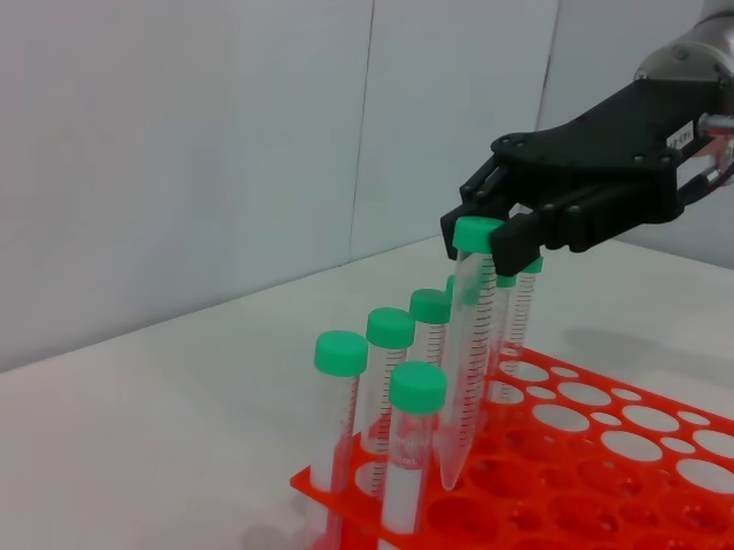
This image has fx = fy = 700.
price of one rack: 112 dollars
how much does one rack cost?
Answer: one rack costs 112 dollars.
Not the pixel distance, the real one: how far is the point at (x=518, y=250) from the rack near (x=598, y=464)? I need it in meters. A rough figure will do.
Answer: 0.12
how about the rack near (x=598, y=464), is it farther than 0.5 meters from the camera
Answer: No.
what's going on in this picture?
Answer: a black robot gripper is holding a clear tube with a green cap over a red rack that has more capped tubes in it.
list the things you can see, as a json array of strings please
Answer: ["robot gripper", "clear tubes with green caps", "red rack", "white table", "white wall panels"]
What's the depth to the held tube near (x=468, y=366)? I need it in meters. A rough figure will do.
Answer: 0.31
